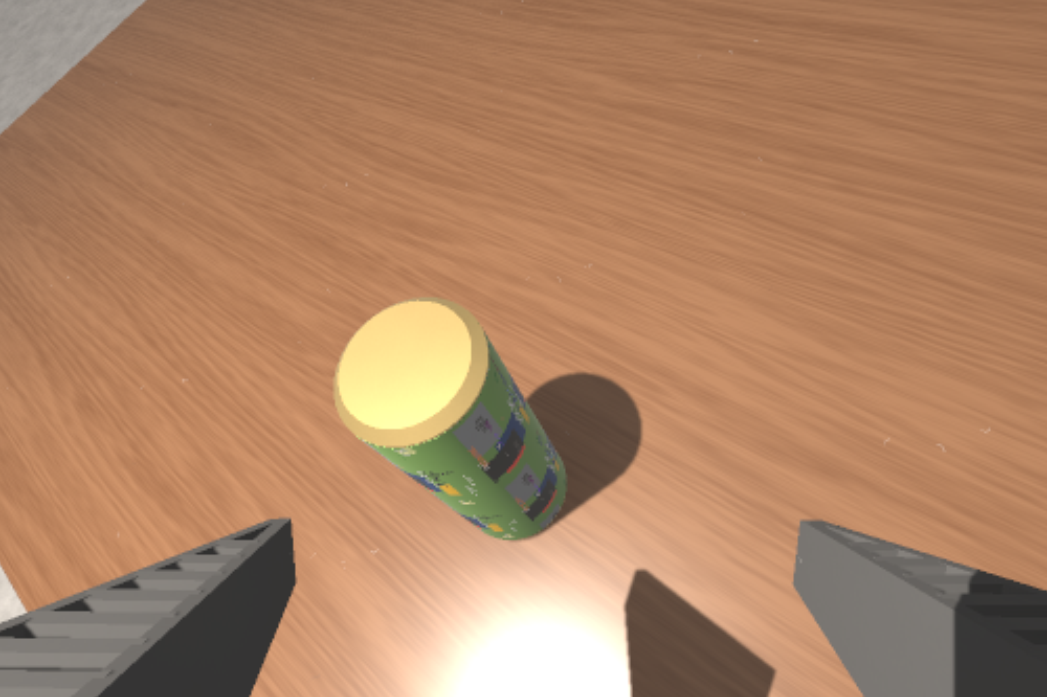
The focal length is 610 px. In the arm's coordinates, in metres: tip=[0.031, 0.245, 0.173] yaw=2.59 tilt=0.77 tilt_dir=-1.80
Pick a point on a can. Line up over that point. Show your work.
Can: pixel (451, 417)
Where the gripper would land if lowered straight down: (632, 634)
Error right in the picture ≈ -0.034 m
Error up in the picture ≈ 0.047 m
Picture right, in the arm's axes = (cos(yaw), sin(yaw)) = (cos(2.59), sin(2.59)) = (-0.852, 0.524)
Picture up, in the arm's axes = (-sin(yaw), cos(yaw)) = (-0.524, -0.852)
Move = error right * picture right + error up * picture up = -0.034 * (-0.852, 0.524) + 0.047 * (-0.524, -0.852) = (0.004, -0.058) m
Goal = tip + move = (0.031, 0.245) + (0.004, -0.058) = (0.035, 0.187) m
Distance to move = sqrt(0.004^2 + (-0.058)^2) = 0.058 m
Lined up before the move (within 0.02 m)? 0.058 >= 0.02, so no
